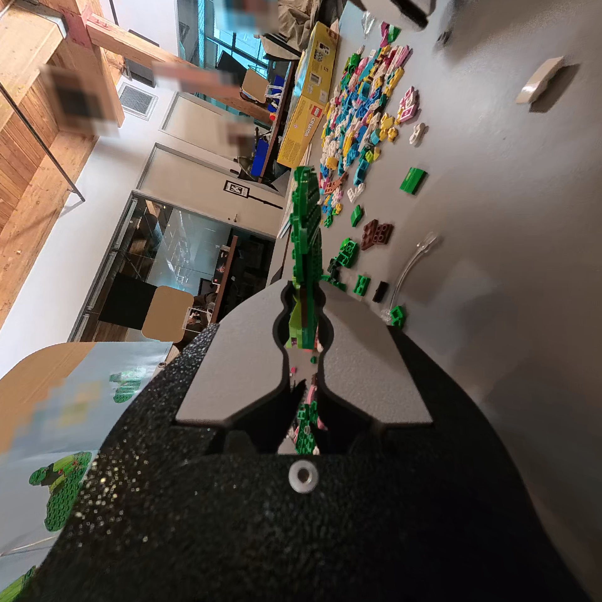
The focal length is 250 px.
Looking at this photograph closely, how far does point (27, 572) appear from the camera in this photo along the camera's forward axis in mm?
216

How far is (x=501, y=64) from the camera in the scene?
14.0 centimetres

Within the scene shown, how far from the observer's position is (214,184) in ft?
14.28

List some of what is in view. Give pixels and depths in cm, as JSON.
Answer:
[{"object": "flat assembly", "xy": [306, 234], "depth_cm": 11.1}]

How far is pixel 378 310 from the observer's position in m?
0.19

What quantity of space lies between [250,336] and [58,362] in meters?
0.48

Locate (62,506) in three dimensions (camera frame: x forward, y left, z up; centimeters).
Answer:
(24.9, 23.5, -20.2)

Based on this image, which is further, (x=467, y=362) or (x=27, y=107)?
(x=27, y=107)

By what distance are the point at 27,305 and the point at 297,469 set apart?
4.48 metres

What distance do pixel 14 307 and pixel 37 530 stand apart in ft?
13.86

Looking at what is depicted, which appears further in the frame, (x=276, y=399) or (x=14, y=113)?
(x=14, y=113)

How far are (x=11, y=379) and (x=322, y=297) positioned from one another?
1.666ft

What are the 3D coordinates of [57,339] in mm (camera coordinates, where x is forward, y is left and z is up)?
(3113, 2997, -470)

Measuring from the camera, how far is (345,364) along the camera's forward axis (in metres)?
0.08

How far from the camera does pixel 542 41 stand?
0.395 feet

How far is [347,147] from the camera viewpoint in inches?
12.63

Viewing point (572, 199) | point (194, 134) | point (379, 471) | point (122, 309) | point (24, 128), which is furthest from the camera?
point (194, 134)

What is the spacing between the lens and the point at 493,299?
0.364 feet
